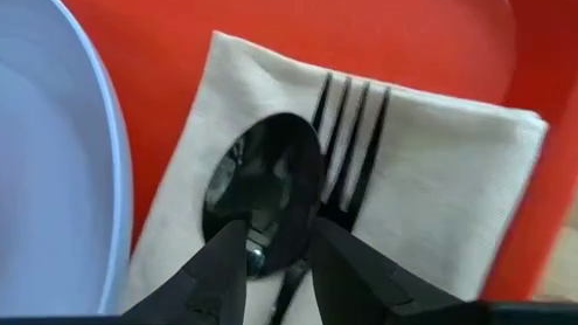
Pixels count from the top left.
- Which side should I shove the napkin at (460, 144) from, right or left, so it slides out of the frame across the closer side edge?
= left
- Which side should I shove the napkin at (460, 144) from, right or left, so it slides out of the frame across the closer side edge?
= left
